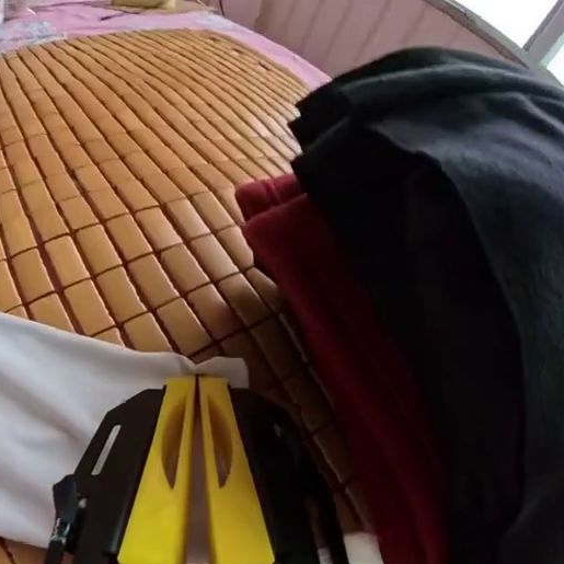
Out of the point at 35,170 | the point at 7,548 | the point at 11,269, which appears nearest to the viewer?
the point at 7,548

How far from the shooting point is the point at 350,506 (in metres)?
0.173

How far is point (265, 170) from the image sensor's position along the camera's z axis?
332 mm

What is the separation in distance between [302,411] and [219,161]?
252 mm

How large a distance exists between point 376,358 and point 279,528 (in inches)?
2.84

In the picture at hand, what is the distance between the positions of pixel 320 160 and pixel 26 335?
178 mm

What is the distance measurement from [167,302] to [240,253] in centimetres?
7.5

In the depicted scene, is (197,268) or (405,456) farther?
(197,268)

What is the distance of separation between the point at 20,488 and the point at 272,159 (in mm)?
377

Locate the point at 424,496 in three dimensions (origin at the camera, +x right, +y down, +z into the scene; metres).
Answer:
(0.058, 0.071, 0.090)

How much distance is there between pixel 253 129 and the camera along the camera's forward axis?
0.380 m

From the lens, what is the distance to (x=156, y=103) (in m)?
0.346

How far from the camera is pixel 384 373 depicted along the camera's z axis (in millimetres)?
109

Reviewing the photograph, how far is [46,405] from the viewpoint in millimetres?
122

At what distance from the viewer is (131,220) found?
0.225m

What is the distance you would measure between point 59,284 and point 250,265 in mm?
142

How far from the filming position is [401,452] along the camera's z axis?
98 millimetres

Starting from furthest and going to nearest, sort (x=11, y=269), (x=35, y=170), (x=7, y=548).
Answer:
(x=35, y=170), (x=11, y=269), (x=7, y=548)

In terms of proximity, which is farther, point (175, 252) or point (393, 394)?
point (175, 252)

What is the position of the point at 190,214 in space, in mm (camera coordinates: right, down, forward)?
(-73, -59, 252)

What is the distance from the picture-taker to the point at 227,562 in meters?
0.043

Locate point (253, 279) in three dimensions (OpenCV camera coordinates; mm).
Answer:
(-21, -2, 238)

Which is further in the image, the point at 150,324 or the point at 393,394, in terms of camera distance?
the point at 150,324
